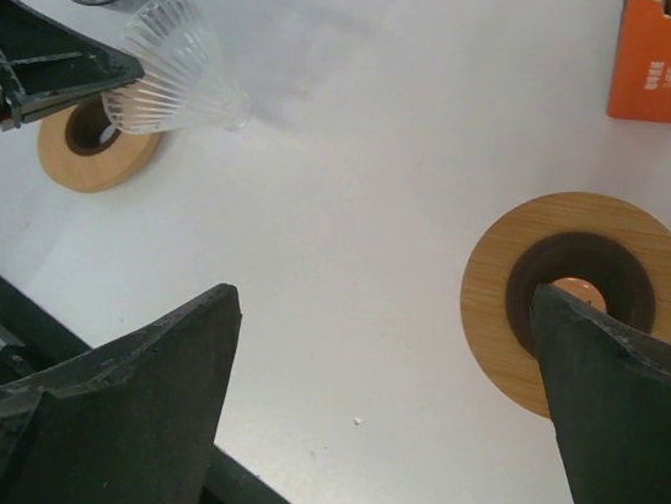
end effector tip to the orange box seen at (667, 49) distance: 25.1 cm
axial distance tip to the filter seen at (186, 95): 23.2 cm
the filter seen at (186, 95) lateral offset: 14.4 cm to the left
